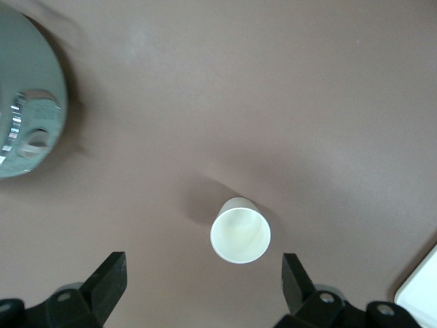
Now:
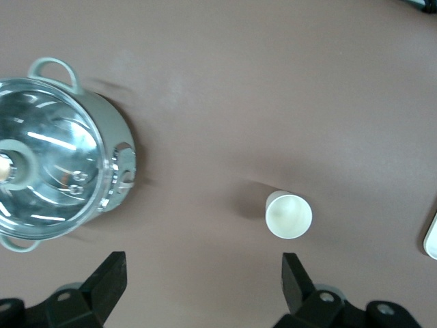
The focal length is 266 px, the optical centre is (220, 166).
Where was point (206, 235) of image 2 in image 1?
[141, 231]
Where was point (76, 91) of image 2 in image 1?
out of view
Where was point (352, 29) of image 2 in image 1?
[380, 14]
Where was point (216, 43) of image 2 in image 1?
out of view
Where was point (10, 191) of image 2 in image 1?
out of view
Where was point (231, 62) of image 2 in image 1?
[216, 20]
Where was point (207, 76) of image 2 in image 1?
[182, 32]
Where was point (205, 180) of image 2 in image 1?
[153, 164]
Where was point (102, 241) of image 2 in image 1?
[11, 211]
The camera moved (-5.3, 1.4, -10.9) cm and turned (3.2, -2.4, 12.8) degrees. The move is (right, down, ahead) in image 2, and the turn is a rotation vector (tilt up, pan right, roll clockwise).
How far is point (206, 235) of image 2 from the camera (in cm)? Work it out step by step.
Match in image 1: (141, 231)
Lens distortion: small
Without the rotation = (141, 231) rotated by (-3.2, 2.4, -12.8) degrees = (170, 261)
Shift in x = 170 - 206 = -36 px
Pixels from centre = 170 - 220 = -50 px
Depth = (focal length * move right - pixels from centre * move ahead) / shift = (266 * (-5.3) - (-50) * (-10.9)) / (-36) = (-1409.8 - 545) / (-36) = -1954.8 / (-36) = 54.3 cm
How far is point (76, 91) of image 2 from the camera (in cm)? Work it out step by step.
Match in image 1: out of view, so can't triangulate
Depth ≈ 38.7 cm
